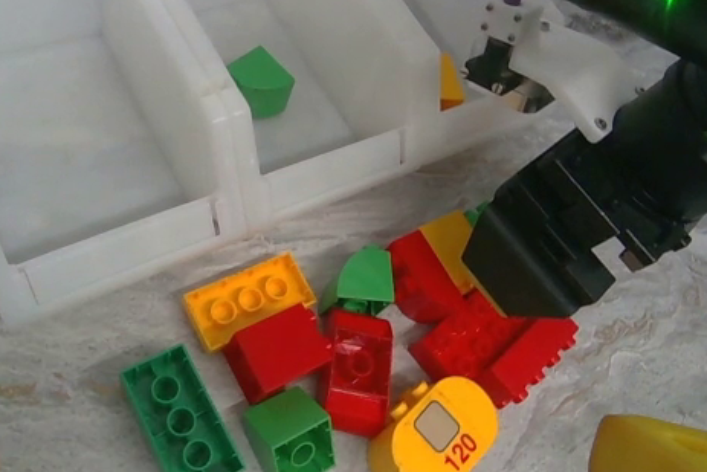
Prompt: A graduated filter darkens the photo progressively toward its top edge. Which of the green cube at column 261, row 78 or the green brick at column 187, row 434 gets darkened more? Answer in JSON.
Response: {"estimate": "the green cube"}

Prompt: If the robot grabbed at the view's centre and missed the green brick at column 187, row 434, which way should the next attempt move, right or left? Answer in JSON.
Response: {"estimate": "left"}

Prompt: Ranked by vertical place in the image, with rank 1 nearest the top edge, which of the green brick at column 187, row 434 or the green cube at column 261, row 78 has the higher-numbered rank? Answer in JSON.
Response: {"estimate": "the green brick"}

